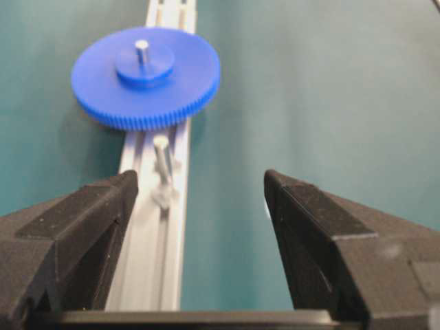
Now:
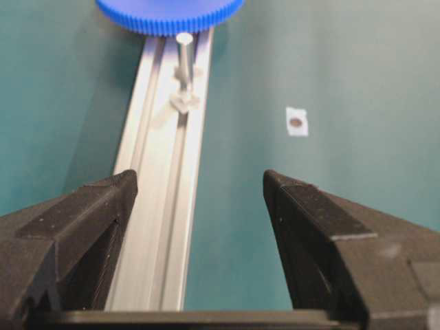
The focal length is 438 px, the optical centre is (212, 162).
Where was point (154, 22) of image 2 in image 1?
[133, 119]
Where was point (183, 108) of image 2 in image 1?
[165, 203]
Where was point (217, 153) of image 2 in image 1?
[200, 243]
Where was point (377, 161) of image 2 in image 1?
hidden
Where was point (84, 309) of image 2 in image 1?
on the gripper
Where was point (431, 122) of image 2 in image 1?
[404, 194]
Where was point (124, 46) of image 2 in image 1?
[106, 137]
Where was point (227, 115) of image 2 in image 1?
[208, 202]
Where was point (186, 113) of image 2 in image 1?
[167, 207]
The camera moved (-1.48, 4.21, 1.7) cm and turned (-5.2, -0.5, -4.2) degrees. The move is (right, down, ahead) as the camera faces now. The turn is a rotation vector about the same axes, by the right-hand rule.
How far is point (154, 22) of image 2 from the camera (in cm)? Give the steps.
Same point in image 1: (133, 119)
Lens distortion: small
Corrected for the turn = (133, 119) rotated by (5.2, 0.5, 4.2) degrees = (141, 73)
Parallax in y = 73 - 22 = 51 px
Pixels from centre = 73 - 162 = -89 px
Depth = (focal length * move down - pixels from centre * move ahead) / parallax = (438 * 4.21 - (-89) * 1.7) / 51 = (1843.98 - (-151.3)) / 51 = 1995.28 / 51 = 39.1 cm
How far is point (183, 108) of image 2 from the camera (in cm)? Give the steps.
Same point in image 1: (165, 203)
Lens distortion: small
Corrected for the turn = (165, 203) rotated by (5.2, 0.5, 4.2) degrees = (168, 160)
Parallax in y = 160 - 108 = 52 px
Pixels from centre = 160 - 162 = -2 px
Depth = (focal length * move down - pixels from centre * move ahead) / parallax = (438 * 4.21 - (-2) * 1.7) / 52 = (1843.98 - (-3.4)) / 52 = 1847.38 / 52 = 35.5 cm
